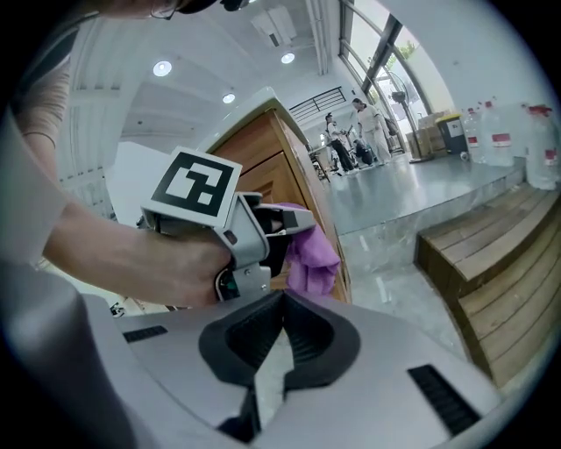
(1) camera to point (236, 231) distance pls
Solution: It's 4.4 inches away.
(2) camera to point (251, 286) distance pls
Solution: It's 5.0 inches away.
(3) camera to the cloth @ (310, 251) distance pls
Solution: It's 7.3 inches away.
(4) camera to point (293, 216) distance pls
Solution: It's 6.1 inches away.
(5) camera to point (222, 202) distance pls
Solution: It's 4.3 inches away.
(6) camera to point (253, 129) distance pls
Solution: It's 7.5 inches away.
